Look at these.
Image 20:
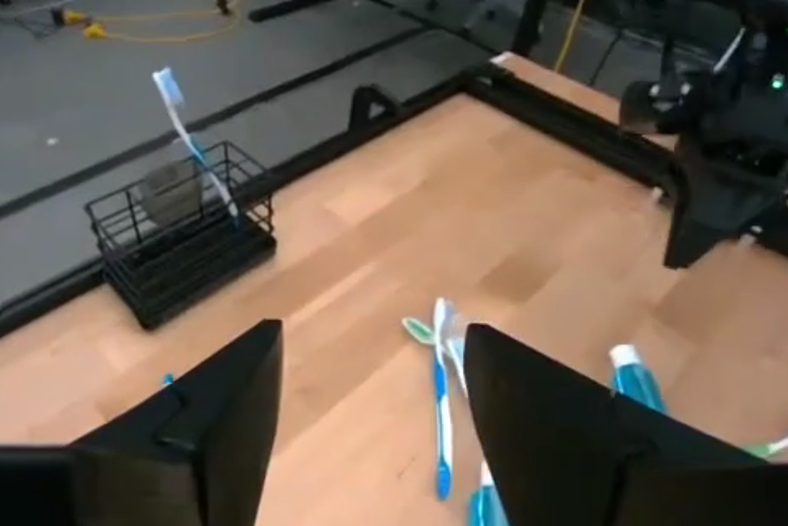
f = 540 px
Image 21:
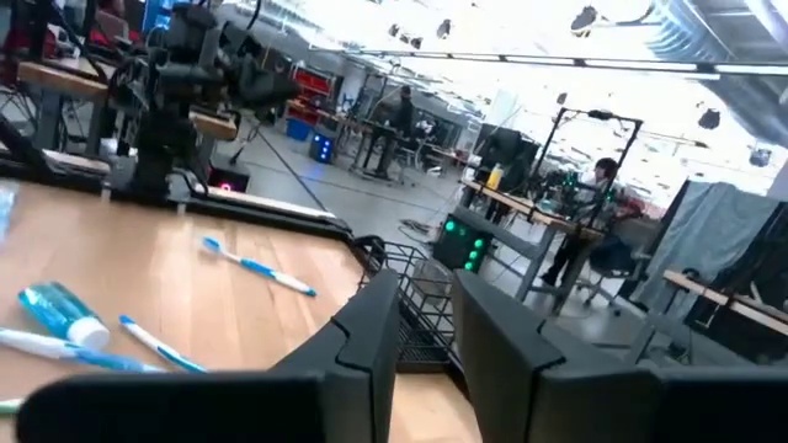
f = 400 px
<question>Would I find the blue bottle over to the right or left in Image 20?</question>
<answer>right</answer>
